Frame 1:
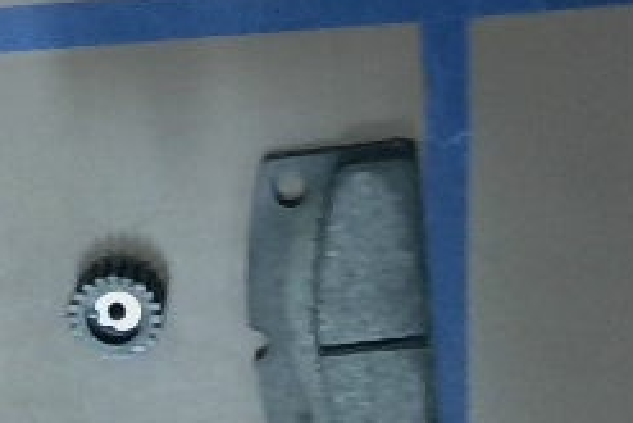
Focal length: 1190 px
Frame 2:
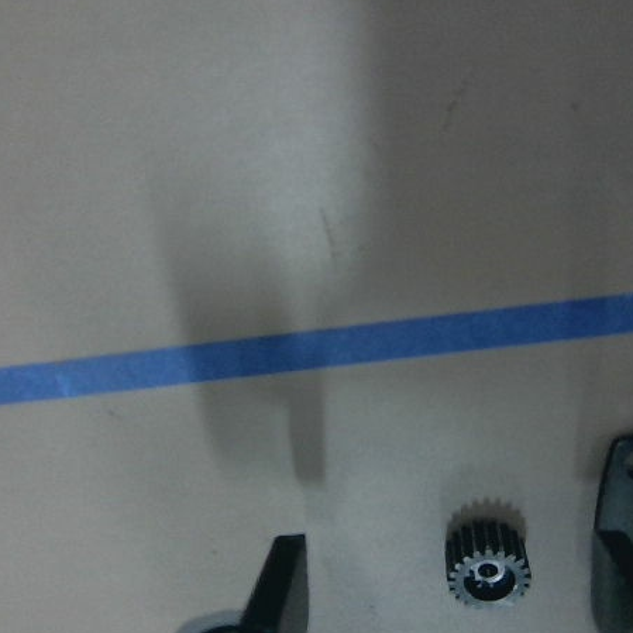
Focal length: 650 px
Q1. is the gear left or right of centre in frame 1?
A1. left

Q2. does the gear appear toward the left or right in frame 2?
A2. right

